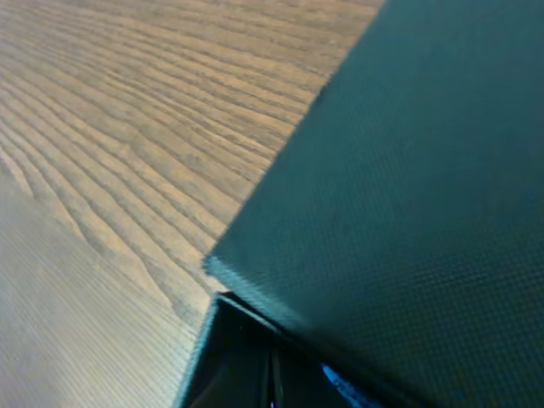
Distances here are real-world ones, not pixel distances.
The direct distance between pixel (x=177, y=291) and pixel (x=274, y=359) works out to 0.14 m.
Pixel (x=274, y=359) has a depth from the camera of 0.07 m.
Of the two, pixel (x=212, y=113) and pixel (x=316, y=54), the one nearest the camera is pixel (x=316, y=54).
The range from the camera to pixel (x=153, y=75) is 0.21 m.
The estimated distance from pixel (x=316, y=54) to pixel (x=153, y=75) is 0.10 m.
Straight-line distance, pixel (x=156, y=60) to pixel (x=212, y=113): 0.06 m.
